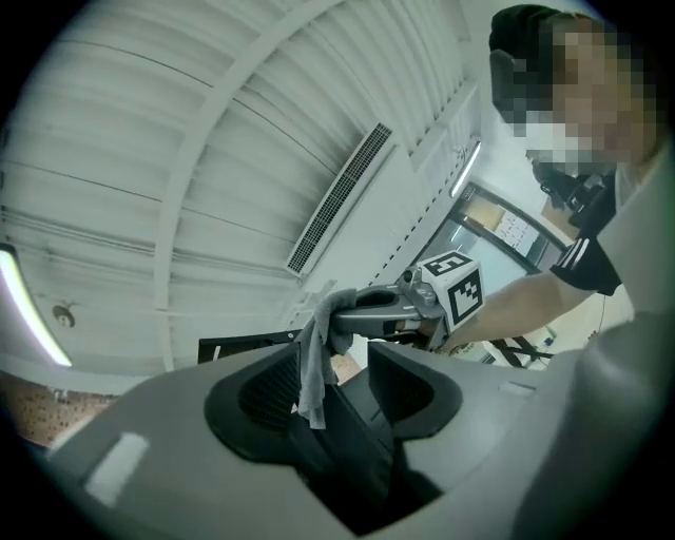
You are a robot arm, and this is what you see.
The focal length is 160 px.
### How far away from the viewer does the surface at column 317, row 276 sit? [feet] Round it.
Roughly 5 feet.

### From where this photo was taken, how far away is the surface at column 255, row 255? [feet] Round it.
Roughly 4 feet.

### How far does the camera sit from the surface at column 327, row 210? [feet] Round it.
Roughly 4 feet.

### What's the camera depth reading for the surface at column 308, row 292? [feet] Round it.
Roughly 5 feet.

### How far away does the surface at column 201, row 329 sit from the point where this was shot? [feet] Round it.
Roughly 5 feet.

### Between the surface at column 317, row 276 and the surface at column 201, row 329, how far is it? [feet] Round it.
Roughly 5 feet.

